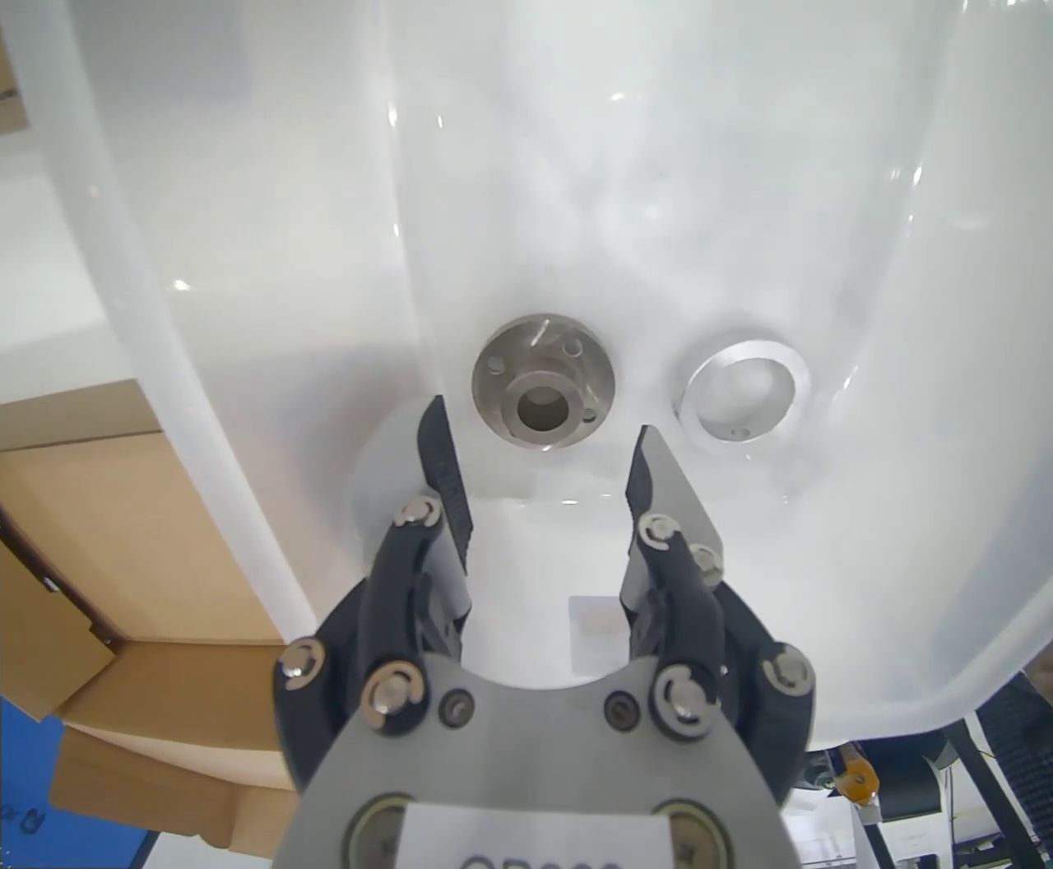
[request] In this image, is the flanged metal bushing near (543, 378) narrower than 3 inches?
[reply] Yep.
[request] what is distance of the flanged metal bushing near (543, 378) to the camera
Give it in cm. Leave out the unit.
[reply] 14.5
